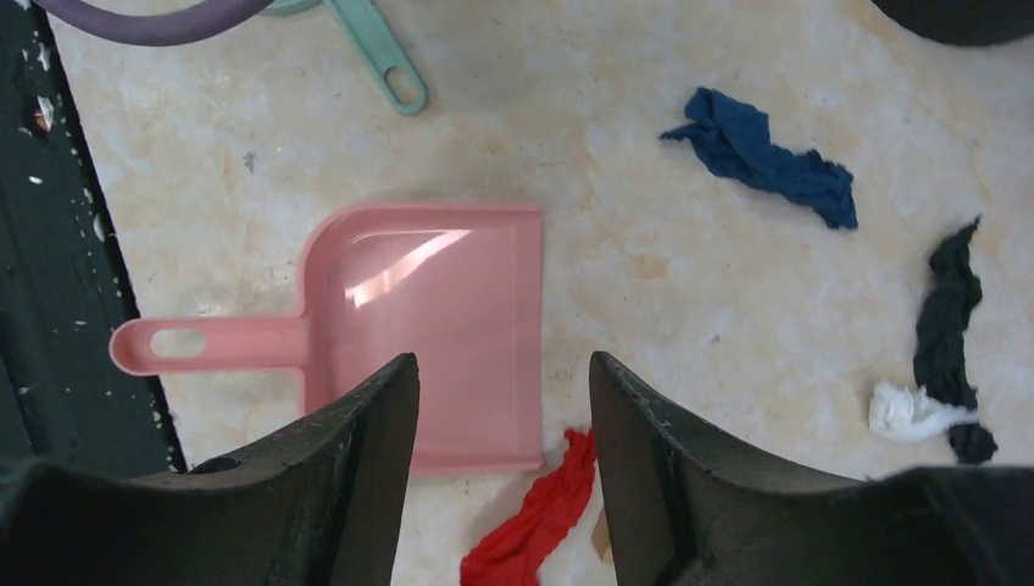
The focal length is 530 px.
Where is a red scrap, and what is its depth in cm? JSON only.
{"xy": [543, 513], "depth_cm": 27.6}
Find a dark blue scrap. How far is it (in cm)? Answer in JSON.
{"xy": [762, 156], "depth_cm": 28.2}
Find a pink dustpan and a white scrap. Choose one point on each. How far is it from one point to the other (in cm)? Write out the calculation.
Pink dustpan: pixel (427, 311), depth ≈ 29.3 cm
White scrap: pixel (909, 413), depth ≈ 29.9 cm
Gap in the image plane ≈ 28.0 cm
Depth gap = 29.9 - 29.3 = 0.6 cm
Straight-line distance = sqrt(gap in the image plane^2 + depth gap^2) = sqrt(28.0^2 + 0.6^2) = 28.0 cm
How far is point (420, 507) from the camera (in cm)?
29.3
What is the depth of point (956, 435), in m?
0.314
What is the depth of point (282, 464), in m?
0.076
